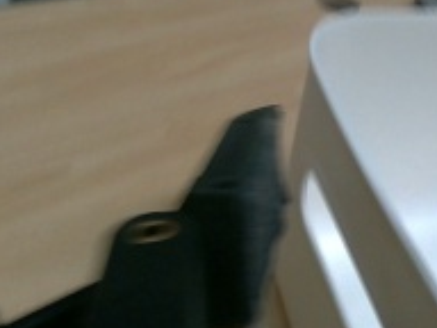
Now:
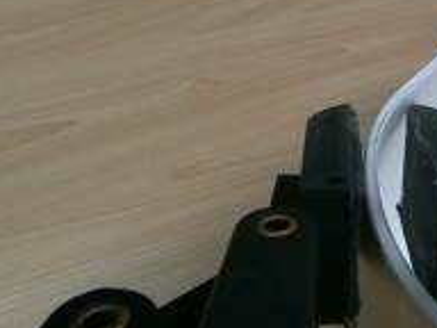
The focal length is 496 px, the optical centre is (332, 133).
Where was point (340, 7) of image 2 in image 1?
[283, 55]
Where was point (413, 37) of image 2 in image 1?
hidden
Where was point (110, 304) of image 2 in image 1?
on the gripper
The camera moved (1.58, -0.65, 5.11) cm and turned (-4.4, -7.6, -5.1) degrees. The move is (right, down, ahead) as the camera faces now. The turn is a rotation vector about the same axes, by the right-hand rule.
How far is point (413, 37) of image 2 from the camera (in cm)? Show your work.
Same point in image 1: hidden, so can't triangulate
Depth: about 37.3 cm
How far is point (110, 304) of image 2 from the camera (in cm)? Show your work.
Same point in image 1: it moves with the camera, so can't triangulate
Depth: about 6.2 cm
